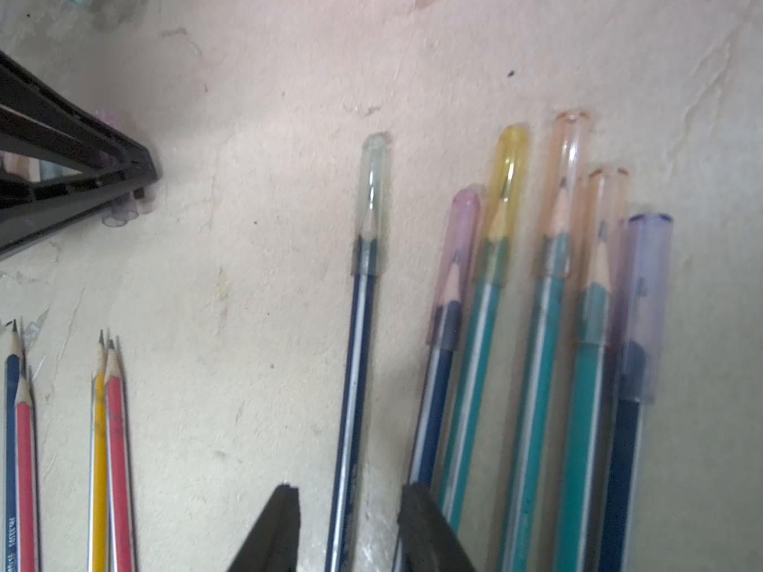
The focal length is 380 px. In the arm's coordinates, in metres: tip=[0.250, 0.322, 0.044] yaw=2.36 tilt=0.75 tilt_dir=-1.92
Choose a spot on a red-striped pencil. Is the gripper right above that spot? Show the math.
Red-striped pencil: at (121, 518)
Where the gripper would land: (385, 483)
Gap right in the picture ≈ -0.108 m
Gap up in the picture ≈ -0.021 m
Picture right, in the arm's axes = (cos(yaw), sin(yaw)) = (cos(2.36), sin(2.36)) = (-0.710, 0.704)
Picture up, in the arm's axes = (-sin(yaw), cos(yaw)) = (-0.704, -0.710)
Move = gap right × picture right + gap up × picture up = -0.108 × (-0.710, 0.704) + (-0.021) × (-0.704, -0.710) = (0.091, -0.061) m
Goal = tip + move = (0.250, 0.322) + (0.091, -0.061) = (0.341, 0.261) m
Distance to move = √(0.091² + (-0.061)²) = 0.110 m
Lined up (within 0.02 m)? 0.110 ≥ 0.02, so no
